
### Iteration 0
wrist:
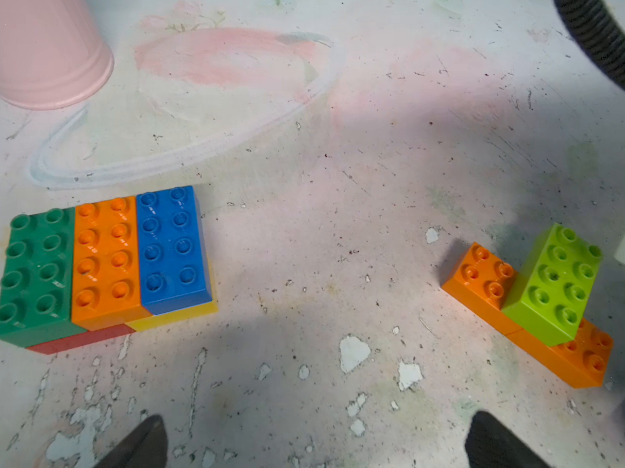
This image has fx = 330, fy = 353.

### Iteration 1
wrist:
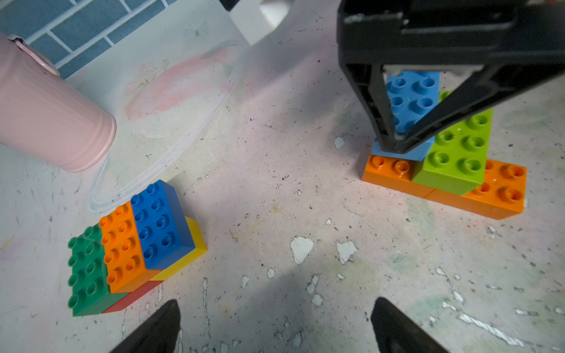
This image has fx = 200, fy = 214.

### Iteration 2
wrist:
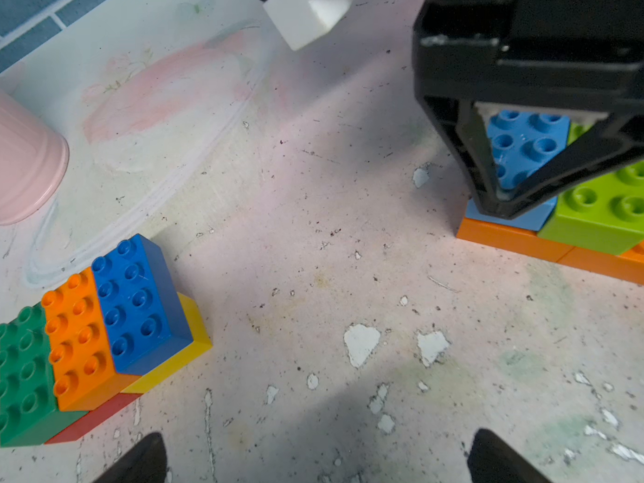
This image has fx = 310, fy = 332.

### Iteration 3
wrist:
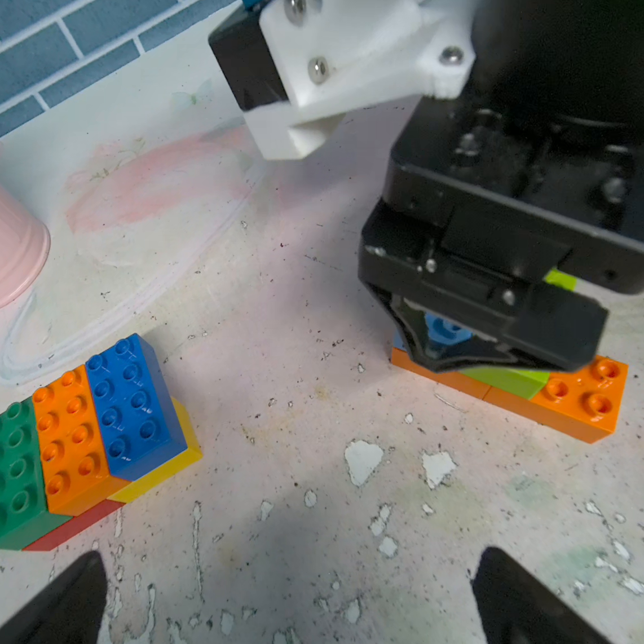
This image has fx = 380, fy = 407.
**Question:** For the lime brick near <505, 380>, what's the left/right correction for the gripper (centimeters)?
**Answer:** 9.4cm to the right

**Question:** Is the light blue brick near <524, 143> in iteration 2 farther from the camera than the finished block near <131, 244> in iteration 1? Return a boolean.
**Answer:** false

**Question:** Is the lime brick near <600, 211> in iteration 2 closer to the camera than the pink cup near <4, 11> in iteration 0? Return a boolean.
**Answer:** true

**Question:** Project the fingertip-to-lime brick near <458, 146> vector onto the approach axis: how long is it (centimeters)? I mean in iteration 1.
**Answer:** 5.9cm

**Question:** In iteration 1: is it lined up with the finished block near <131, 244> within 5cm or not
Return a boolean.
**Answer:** false

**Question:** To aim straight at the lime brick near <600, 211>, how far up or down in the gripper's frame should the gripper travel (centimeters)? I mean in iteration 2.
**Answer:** 4.8cm up

